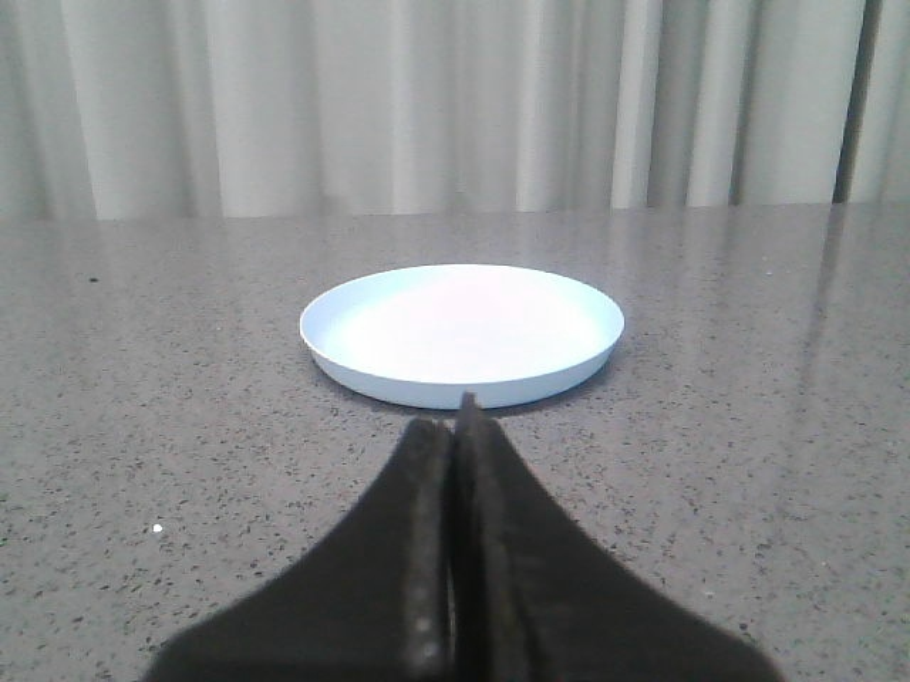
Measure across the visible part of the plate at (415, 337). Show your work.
Actual span ≈ 17.4 cm
Edge pixels: (302, 336), (619, 336)
Apparent span = 619 - 302 = 317 px
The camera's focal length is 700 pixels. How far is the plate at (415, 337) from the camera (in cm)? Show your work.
Depth = focal length · actual span / apparent span = 700 · 17.4 / 317 = 38.4 cm
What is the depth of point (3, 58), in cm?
68.3
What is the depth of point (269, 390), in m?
0.361
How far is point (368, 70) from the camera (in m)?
0.695
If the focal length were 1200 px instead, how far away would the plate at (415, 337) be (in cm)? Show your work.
Depth = focal length · actual span / apparent span = 1200 · 17.4 / 317 = 65.9 cm
